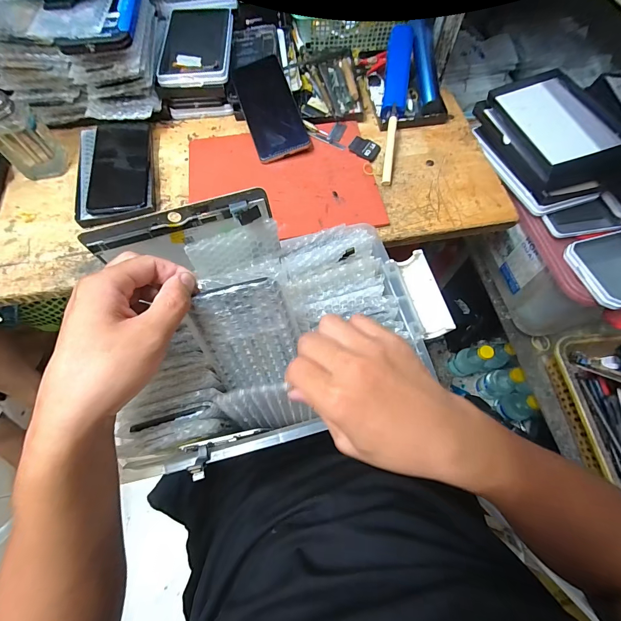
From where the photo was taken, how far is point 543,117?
0.424 meters

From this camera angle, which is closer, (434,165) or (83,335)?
(83,335)

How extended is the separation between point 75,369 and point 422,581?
0.886 ft

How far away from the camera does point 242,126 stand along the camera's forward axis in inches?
19.36

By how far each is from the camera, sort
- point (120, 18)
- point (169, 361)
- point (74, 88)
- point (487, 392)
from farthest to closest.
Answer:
point (487, 392)
point (74, 88)
point (120, 18)
point (169, 361)

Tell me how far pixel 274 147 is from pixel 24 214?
1.128ft

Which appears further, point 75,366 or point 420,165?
point 420,165

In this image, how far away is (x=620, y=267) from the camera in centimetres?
40.3

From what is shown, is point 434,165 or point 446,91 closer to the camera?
point 434,165

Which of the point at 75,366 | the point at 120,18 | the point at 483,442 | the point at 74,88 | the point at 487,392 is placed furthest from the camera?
the point at 487,392

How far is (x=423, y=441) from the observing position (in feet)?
0.688

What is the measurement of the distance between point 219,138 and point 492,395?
837 millimetres

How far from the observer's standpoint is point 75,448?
201 mm

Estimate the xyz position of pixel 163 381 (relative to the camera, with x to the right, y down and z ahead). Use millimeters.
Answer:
(-130, 63, 286)

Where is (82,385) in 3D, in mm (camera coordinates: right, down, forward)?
(-135, 45, 192)

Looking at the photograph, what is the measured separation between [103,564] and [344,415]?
233mm

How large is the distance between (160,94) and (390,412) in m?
0.528

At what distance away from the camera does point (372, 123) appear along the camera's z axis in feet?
1.606

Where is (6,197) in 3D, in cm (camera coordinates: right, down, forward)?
(-41.3, -15.4, 44.0)

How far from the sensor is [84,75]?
41.3 cm

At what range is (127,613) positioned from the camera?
0.832m

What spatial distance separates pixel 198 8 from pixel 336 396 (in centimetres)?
64.1

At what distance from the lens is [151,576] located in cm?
88.7
